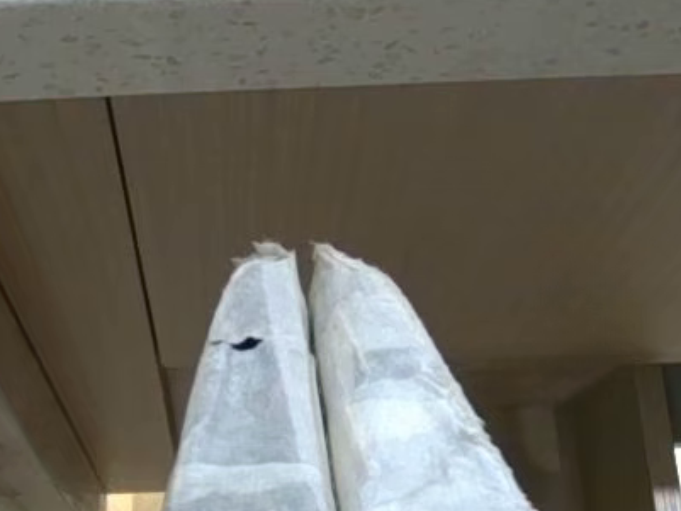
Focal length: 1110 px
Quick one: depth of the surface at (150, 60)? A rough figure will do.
0.26 metres

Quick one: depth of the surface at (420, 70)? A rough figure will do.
0.28 metres

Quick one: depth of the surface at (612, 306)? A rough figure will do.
0.53 metres

